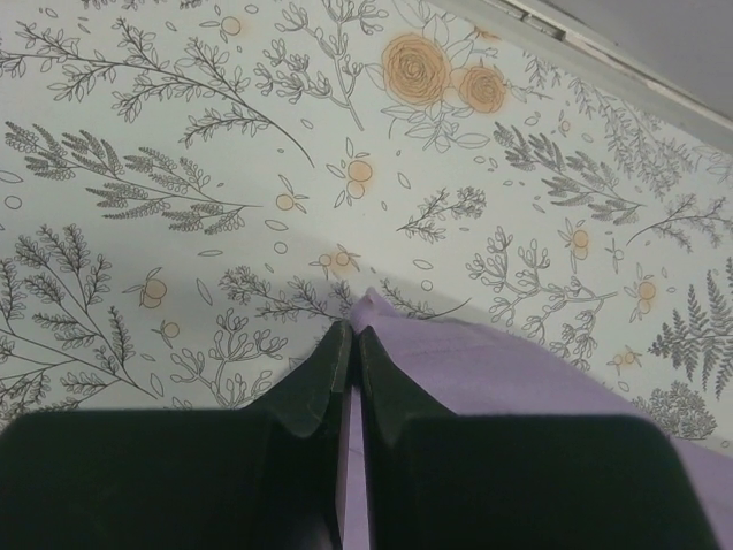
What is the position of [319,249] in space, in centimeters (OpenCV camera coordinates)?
(-2.4, -1.3, 22.7)

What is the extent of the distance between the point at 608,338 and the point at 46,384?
297mm

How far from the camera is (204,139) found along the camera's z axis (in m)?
0.213

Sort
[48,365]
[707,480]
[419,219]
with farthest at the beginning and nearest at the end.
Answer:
[707,480] > [419,219] > [48,365]

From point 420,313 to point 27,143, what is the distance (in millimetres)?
200

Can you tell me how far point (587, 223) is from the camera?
27.1cm

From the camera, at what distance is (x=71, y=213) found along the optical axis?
0.646 feet

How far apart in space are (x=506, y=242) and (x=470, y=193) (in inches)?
1.36

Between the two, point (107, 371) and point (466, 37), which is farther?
point (466, 37)

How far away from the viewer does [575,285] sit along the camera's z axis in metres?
0.267

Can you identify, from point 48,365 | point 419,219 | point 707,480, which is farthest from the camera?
point 707,480

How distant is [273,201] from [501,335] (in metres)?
0.143

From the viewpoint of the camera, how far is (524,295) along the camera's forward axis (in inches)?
10.13

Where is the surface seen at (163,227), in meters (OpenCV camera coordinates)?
(-0.094, -0.022, 0.207)

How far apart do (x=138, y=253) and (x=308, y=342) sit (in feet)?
0.294

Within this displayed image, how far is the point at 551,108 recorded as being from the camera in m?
0.266

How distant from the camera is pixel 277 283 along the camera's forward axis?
221 mm

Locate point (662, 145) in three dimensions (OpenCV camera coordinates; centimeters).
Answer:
(18.8, -8.2, 28.8)

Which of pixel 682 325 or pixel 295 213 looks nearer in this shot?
pixel 295 213

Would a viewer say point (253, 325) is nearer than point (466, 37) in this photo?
Yes

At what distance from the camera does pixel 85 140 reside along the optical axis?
0.654 ft

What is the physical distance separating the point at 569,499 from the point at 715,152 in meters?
0.359

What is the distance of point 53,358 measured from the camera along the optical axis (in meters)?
0.193
